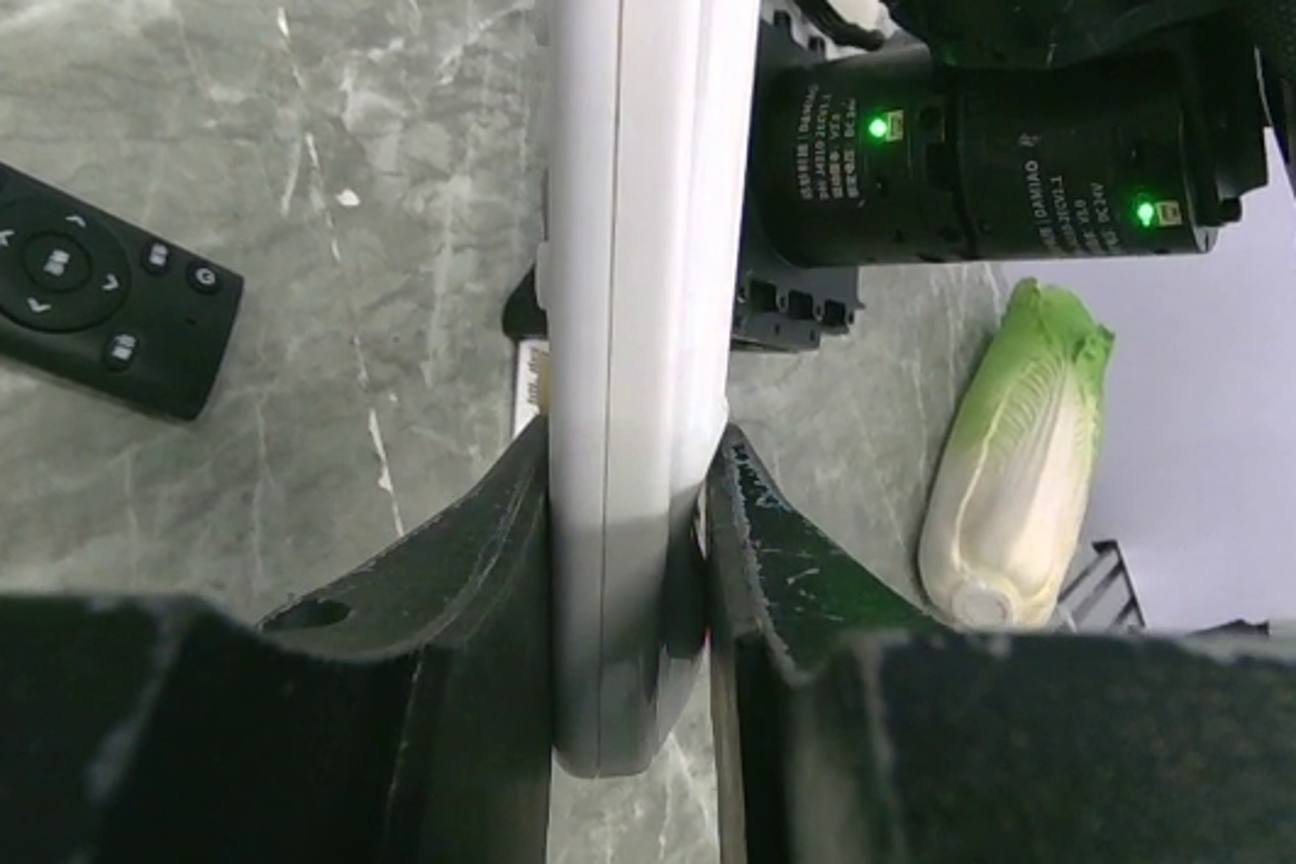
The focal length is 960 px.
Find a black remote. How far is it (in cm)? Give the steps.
Pixel: (23, 272)
Opposite edges: (14, 357), (83, 203)
Apparent span = √((83 − 14)² + (357 − 203)²) = 169 px
Real span ≈ 3.6 cm
Depth = focal length × real span / apparent span = 960 × 3.6 / 169 = 20.4 cm
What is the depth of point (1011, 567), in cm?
44.9
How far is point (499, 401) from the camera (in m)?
0.306
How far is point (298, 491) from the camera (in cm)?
24.4
